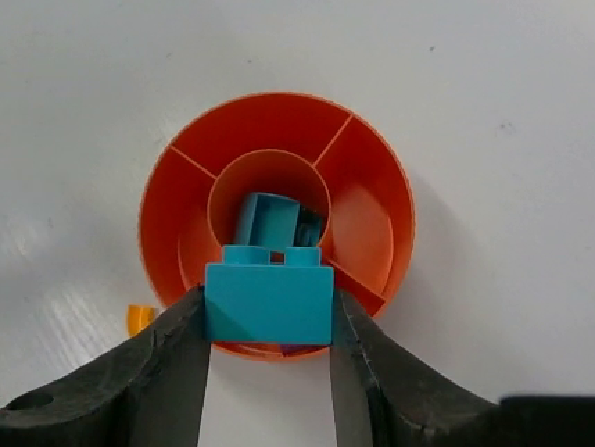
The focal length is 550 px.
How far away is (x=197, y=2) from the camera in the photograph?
44.0 cm

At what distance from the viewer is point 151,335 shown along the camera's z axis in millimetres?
107

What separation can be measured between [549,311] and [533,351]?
3.0 cm

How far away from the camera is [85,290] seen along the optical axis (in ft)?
1.247

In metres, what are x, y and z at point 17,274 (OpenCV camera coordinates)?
(-0.201, 0.036, 0.385)

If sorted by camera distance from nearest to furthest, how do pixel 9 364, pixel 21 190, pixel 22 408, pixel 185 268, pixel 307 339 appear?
pixel 22 408, pixel 307 339, pixel 185 268, pixel 9 364, pixel 21 190

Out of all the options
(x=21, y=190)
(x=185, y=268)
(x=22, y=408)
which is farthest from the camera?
(x=21, y=190)

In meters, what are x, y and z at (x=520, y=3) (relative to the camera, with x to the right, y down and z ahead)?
(0.175, -0.172, 0.430)

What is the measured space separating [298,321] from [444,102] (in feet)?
1.052

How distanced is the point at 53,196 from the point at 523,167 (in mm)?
344

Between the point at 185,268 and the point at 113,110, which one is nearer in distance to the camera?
the point at 185,268

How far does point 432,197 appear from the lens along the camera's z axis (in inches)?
15.35

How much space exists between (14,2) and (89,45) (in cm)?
8.1

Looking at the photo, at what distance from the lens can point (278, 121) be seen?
32.6 cm

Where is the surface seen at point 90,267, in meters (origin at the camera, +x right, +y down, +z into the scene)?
(-0.147, 0.031, 0.385)

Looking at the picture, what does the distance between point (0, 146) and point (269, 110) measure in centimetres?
23.2

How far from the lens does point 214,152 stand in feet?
1.077

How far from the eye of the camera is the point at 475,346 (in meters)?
0.362

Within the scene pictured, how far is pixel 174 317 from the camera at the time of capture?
0.119m

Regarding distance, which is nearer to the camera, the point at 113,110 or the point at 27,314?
the point at 27,314

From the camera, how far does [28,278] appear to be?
0.384m

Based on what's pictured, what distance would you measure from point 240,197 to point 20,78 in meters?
0.250

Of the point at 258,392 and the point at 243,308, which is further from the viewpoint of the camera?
the point at 258,392
